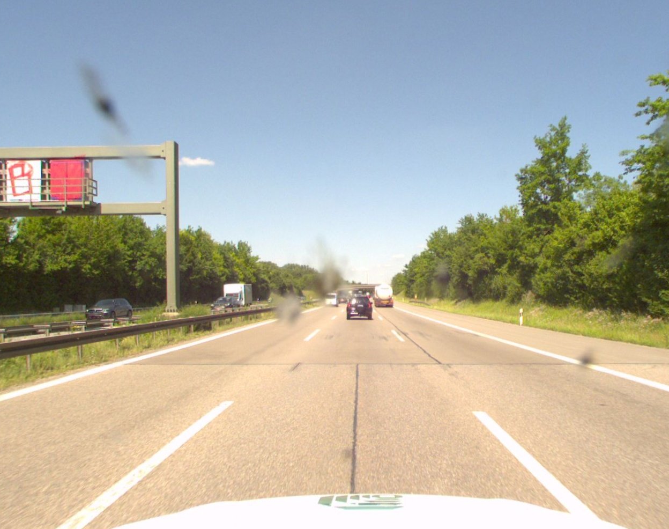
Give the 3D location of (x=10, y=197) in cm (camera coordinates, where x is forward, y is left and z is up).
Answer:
(2336, 1403, 281)

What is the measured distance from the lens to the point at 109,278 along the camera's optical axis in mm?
62313

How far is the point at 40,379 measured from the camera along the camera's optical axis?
31.8 feet

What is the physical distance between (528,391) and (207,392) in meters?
5.11

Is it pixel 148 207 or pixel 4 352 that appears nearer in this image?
pixel 4 352

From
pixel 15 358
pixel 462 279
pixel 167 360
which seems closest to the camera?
pixel 15 358

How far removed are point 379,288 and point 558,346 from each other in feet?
195

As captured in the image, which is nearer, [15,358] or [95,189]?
[15,358]

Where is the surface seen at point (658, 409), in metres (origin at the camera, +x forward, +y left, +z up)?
(6.59, -4.27, -1.89)

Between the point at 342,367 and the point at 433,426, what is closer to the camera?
the point at 433,426

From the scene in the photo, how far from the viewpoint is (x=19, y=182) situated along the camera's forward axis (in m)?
23.4

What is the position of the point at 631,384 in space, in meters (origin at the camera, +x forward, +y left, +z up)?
(8.47, -5.02, -2.01)

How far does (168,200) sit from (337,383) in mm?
16597

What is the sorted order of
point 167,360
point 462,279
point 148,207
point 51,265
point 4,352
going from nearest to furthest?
point 4,352 → point 167,360 → point 148,207 → point 51,265 → point 462,279

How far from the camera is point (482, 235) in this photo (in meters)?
58.5

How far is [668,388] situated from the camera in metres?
8.05

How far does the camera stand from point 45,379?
9.73 m

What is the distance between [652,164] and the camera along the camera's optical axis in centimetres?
2274

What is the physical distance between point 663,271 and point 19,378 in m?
24.4

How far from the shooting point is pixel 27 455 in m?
5.01

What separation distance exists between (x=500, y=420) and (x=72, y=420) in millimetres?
5267

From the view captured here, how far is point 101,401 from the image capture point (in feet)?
24.6

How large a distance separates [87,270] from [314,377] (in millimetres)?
49597
